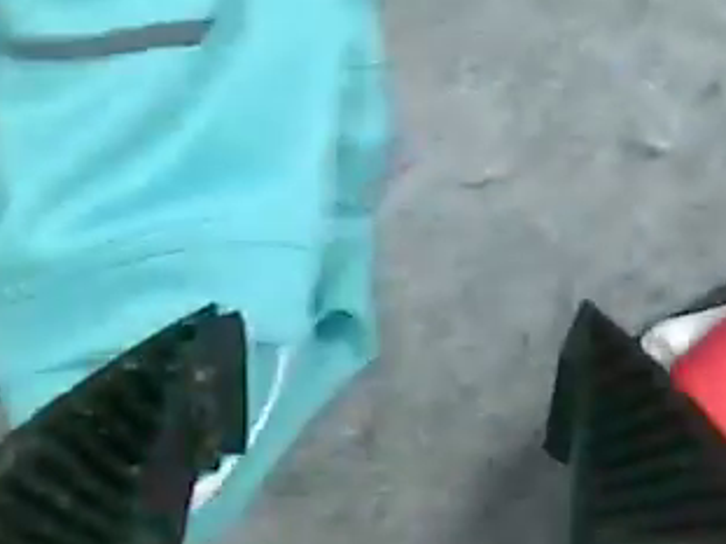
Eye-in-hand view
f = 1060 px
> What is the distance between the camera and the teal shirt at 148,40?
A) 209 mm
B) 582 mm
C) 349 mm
A)
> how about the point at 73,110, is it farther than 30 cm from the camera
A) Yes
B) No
B)
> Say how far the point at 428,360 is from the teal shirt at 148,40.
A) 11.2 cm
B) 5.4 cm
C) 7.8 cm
A)
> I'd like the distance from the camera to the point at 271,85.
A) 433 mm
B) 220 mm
B)
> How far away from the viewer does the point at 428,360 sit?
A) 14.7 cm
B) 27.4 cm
B)
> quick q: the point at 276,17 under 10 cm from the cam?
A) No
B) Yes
A)
